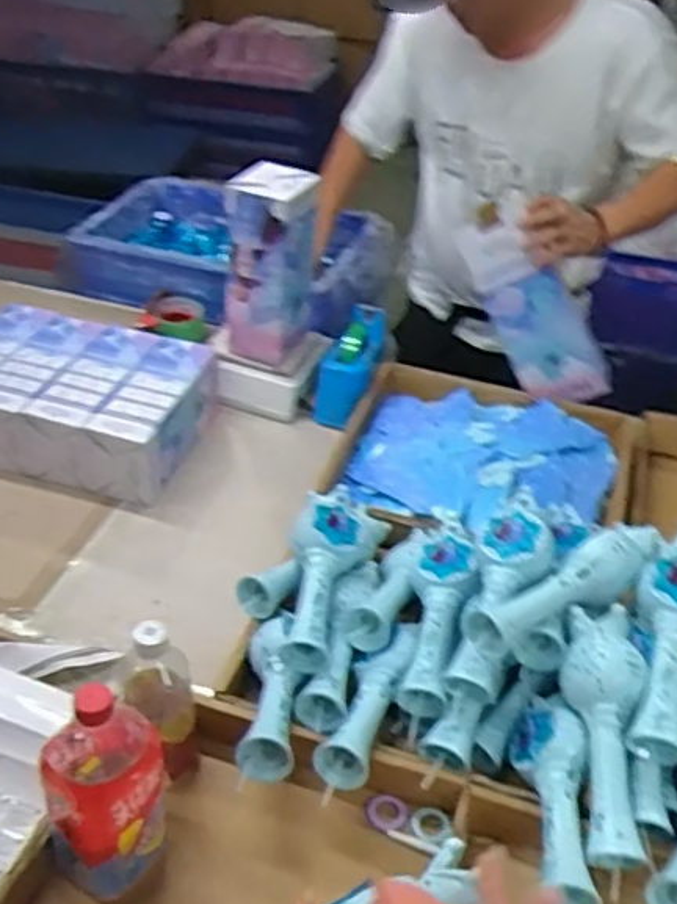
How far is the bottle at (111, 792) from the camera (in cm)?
72.4
